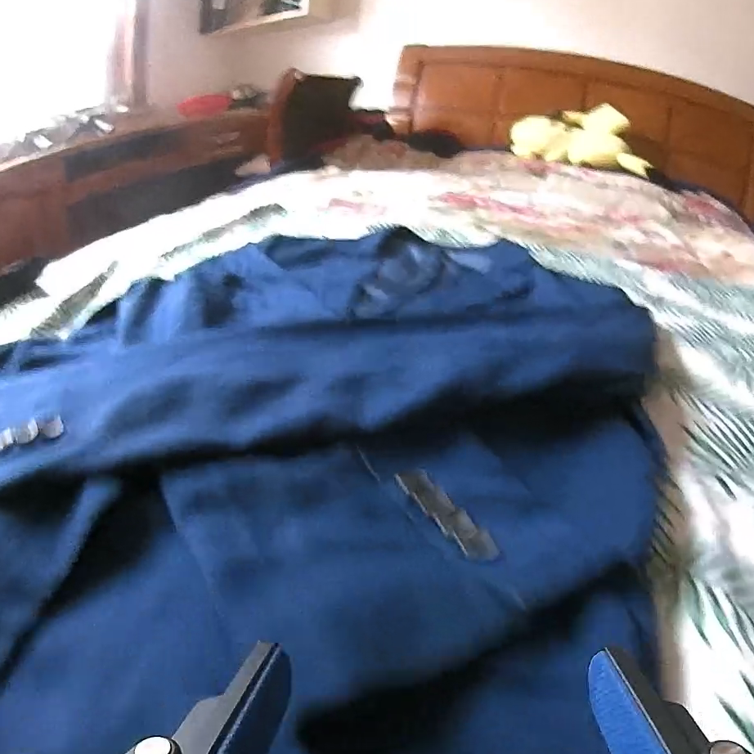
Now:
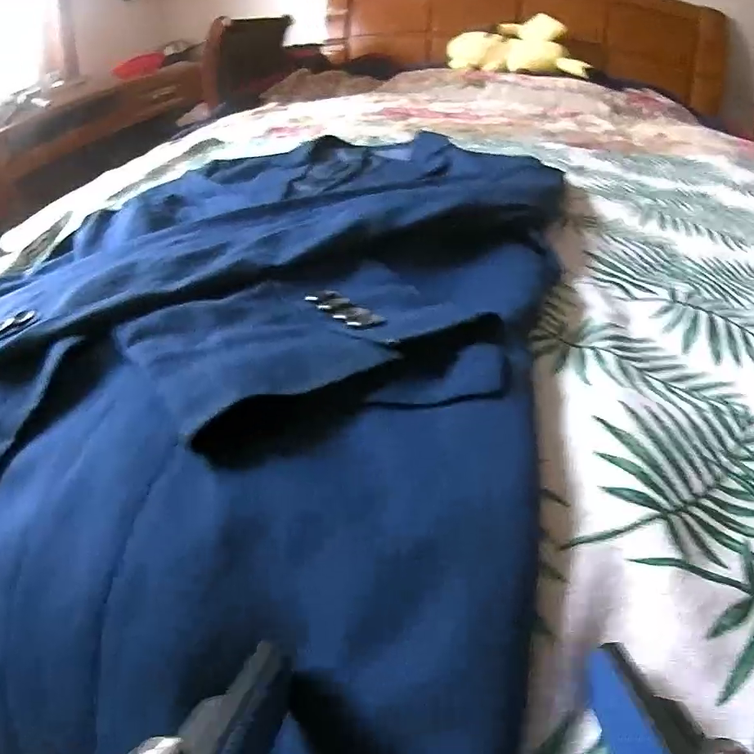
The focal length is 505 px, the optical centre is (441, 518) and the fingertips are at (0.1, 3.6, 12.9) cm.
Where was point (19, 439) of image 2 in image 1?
[46, 612]
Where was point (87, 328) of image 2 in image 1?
[129, 472]
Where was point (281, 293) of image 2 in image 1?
[368, 470]
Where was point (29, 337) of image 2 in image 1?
[57, 468]
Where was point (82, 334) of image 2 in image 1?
[122, 479]
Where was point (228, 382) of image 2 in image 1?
[328, 640]
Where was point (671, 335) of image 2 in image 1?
out of view
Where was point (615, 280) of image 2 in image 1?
[714, 471]
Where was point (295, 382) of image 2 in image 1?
[408, 654]
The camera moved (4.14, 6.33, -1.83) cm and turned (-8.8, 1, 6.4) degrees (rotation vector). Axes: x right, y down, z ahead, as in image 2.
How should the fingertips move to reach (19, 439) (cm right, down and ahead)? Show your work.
Match in image 1: (46, 612)
Lens distortion: too large to triangulate
Depth by eye ≈ 16.2 cm
Right of the camera ≈ -18.6 cm
Down from the camera ≈ -3.5 cm
From the fingertips = (right, down, depth) - fingertips = (-18.6, -3.5, 16.2) - (0.1, 3.6, 12.9) = (-18.7, -7.1, 3.3) cm
Would closing now pinch that exact spot? no
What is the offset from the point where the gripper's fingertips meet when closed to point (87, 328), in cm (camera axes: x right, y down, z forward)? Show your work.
Match in image 1: (129, 472)
Lens distortion: too large to triangulate
Depth by eye ≈ 19.3 cm
Right of the camera ≈ -17.7 cm
Down from the camera ≈ -9.5 cm
From the fingertips = (right, down, depth) - fingertips = (-17.7, -9.5, 19.3) - (0.1, 3.6, 12.9) = (-17.8, -13.1, 6.4) cm
Would closing now pinch that exact spot? no
